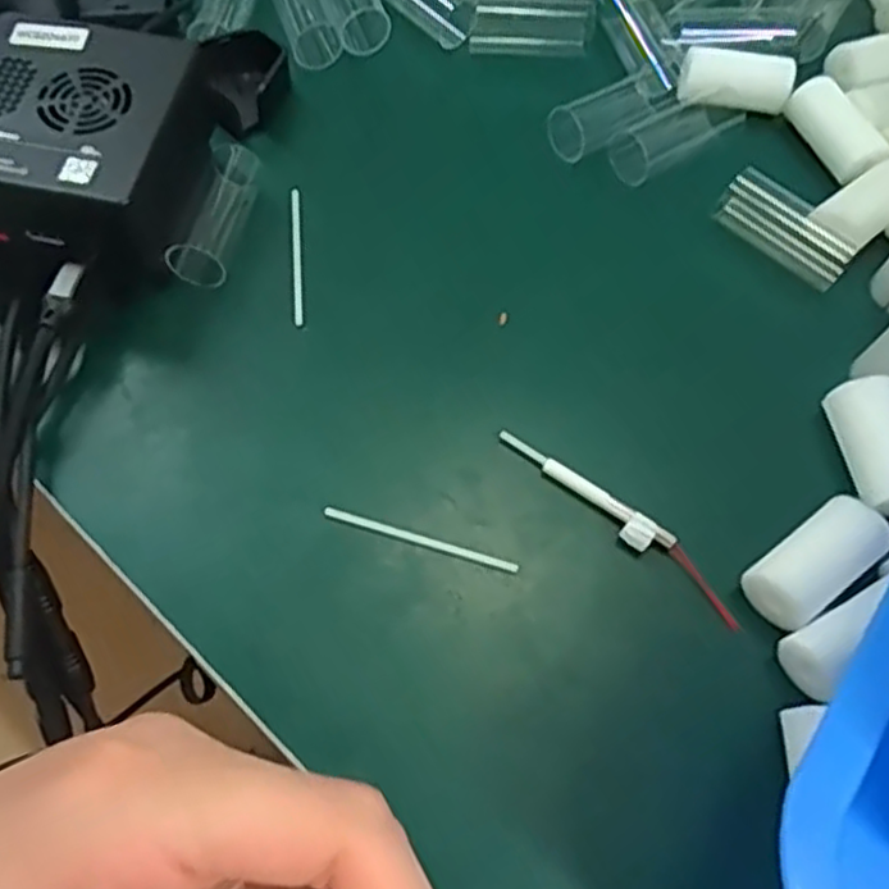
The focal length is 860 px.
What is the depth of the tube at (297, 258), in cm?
31.3
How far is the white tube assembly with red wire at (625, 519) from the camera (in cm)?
26.5
